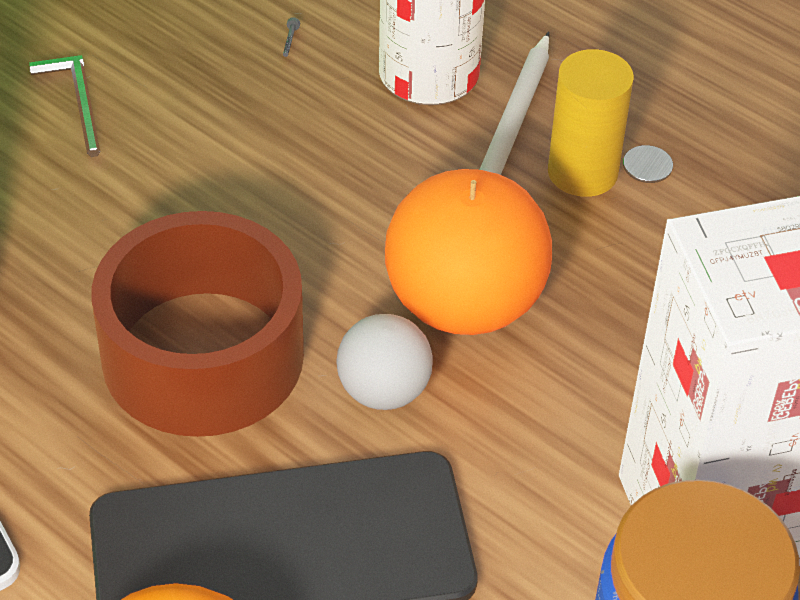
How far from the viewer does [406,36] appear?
3.084 feet

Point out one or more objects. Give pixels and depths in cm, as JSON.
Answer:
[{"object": "hex key", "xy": [80, 94], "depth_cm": 96.7}, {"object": "cylinder", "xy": [589, 122], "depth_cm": 89.8}]

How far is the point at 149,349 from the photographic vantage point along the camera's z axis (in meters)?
0.804

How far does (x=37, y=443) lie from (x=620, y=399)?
0.262m

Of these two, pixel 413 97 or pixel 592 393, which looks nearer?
pixel 592 393

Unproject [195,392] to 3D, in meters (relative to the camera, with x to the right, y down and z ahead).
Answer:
(-0.088, 0.040, 0.810)

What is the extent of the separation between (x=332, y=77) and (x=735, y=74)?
8.43 inches

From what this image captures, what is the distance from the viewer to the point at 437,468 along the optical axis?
0.815 m

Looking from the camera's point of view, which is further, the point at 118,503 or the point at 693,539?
the point at 118,503

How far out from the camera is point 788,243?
693 millimetres

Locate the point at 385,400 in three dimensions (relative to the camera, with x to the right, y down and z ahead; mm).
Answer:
(-6, 44, 823)

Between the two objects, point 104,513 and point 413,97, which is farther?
point 413,97

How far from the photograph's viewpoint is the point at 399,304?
0.887 meters

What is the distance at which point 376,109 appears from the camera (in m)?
0.974

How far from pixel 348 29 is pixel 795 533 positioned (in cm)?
39.1

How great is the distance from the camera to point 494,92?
0.984 metres

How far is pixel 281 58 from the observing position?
0.998 meters

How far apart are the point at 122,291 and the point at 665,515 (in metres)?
0.297
